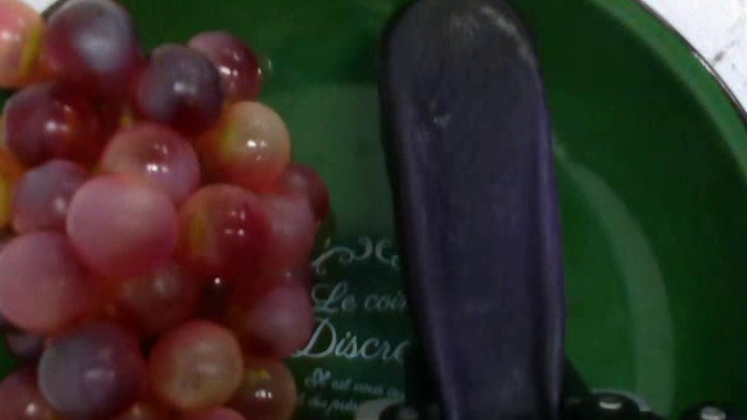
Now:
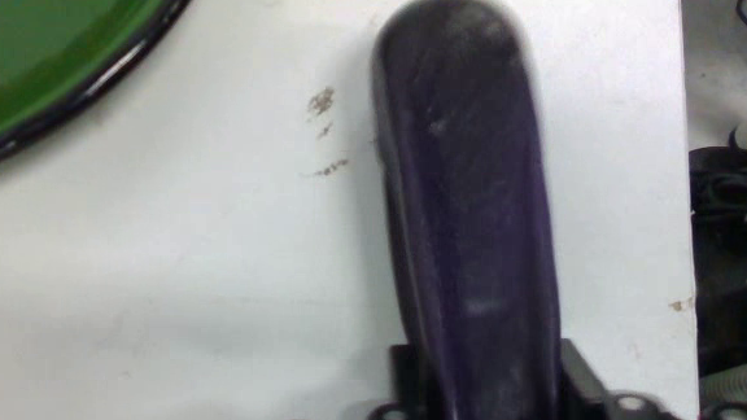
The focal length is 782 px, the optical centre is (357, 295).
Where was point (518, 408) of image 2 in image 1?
moved
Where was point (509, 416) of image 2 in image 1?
moved
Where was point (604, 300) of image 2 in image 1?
out of view
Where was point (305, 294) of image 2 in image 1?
out of view
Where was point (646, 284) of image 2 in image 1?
out of view
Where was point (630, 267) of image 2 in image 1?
out of view
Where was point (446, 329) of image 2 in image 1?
moved
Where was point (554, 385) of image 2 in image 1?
moved
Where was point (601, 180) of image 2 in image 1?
out of view
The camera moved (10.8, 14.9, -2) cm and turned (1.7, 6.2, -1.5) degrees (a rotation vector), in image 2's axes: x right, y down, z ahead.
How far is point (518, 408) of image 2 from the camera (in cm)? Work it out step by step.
Same point in image 1: it moved, so can't triangulate
Depth ≈ 16.8 cm
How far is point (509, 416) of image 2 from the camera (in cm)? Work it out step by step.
Same point in image 1: it moved, so can't triangulate
Depth ≈ 16.8 cm
